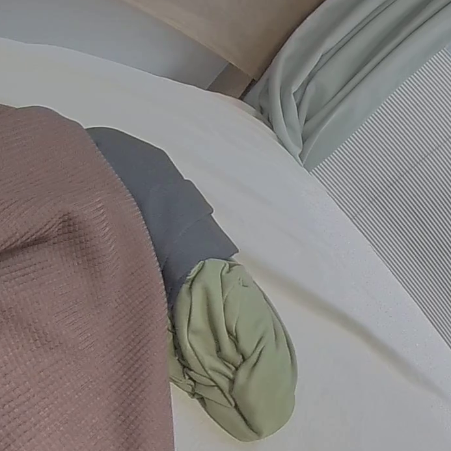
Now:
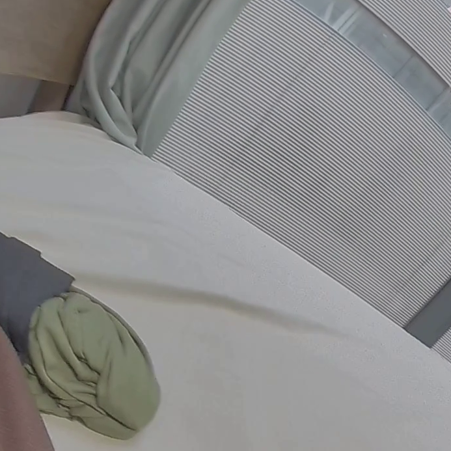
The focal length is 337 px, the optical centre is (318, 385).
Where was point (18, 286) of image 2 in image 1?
[187, 231]
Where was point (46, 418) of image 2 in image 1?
[171, 385]
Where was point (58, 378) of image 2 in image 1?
[198, 345]
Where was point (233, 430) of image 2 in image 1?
out of view
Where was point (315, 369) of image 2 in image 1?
[422, 431]
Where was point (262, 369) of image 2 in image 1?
[379, 414]
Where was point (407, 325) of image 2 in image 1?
out of view
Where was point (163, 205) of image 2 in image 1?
[312, 219]
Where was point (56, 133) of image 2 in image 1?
[234, 115]
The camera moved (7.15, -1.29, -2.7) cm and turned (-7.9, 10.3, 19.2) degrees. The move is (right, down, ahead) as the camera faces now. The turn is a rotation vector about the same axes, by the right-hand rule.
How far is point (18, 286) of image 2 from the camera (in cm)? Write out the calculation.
Same point in image 1: (187, 231)
Lens distortion: too large to triangulate
Estimated depth ≈ 19.1 cm
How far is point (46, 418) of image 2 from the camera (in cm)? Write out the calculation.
Same point in image 1: (171, 385)
Lens distortion: too large to triangulate
Estimated depth ≈ 20.1 cm
